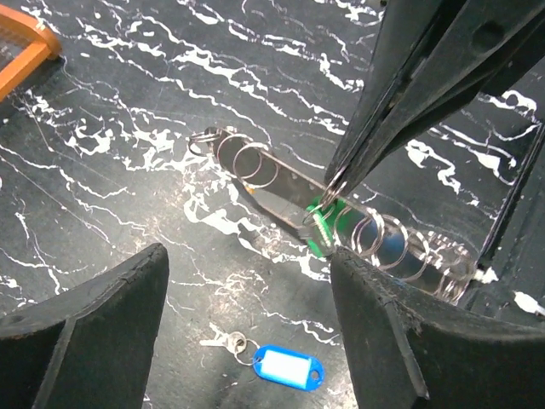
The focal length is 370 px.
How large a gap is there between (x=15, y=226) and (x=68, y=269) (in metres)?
0.064

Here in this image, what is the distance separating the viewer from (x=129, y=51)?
14.71 inches

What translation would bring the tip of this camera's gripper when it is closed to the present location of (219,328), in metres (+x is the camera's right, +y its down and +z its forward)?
(-0.028, 0.070, 0.112)

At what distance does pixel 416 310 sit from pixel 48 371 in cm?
7.4

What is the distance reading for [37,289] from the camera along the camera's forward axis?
26.8 cm

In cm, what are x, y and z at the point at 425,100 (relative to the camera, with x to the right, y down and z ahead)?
(5.4, -3.7, 13.4)

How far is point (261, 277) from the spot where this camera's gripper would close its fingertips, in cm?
13.4

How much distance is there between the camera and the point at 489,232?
0.299 metres

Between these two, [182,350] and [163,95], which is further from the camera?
[163,95]

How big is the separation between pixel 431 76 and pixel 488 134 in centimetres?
25.3

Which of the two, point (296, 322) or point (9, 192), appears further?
point (9, 192)

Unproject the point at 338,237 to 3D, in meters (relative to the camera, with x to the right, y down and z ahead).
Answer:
(0.030, 0.015, 0.169)

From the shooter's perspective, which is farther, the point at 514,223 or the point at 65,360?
the point at 514,223

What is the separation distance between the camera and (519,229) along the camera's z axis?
303 mm

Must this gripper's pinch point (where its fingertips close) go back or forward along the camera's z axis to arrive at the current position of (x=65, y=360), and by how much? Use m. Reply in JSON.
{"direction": "back", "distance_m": 0.082}

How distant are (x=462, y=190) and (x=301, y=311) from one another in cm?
17.1

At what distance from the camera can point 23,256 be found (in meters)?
0.279

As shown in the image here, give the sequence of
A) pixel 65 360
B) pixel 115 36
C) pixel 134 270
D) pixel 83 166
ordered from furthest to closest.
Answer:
pixel 115 36, pixel 83 166, pixel 134 270, pixel 65 360

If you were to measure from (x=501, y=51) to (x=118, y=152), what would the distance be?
0.941 ft

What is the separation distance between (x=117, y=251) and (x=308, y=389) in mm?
174

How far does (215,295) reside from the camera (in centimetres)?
27.1

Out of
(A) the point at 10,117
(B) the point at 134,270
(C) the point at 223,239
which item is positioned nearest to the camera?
(B) the point at 134,270

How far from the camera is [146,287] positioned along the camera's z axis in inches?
4.57

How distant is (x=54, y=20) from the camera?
1.288 ft

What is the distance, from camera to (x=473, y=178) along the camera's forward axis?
0.320 m

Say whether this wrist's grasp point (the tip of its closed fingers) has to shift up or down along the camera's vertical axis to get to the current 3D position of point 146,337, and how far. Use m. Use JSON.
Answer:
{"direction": "down", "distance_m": 0.025}

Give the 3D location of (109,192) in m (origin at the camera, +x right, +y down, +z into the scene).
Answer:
(-0.138, -0.010, 0.304)
